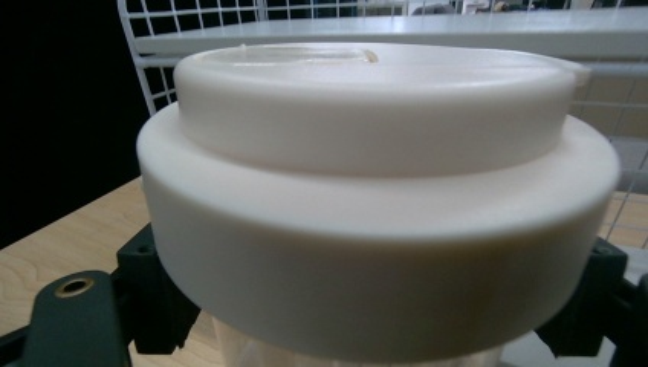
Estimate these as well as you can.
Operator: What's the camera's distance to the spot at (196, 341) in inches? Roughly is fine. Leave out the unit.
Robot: 10
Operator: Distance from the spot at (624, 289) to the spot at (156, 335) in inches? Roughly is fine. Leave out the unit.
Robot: 4
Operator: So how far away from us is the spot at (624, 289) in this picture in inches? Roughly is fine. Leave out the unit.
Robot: 3
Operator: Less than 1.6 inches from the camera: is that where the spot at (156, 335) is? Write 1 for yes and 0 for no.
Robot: 0
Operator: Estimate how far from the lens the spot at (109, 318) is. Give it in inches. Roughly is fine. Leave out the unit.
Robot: 2
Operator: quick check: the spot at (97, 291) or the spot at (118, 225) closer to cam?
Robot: spot at (97, 291)
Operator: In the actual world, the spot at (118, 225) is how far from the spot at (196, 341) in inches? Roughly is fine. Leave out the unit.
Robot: 8
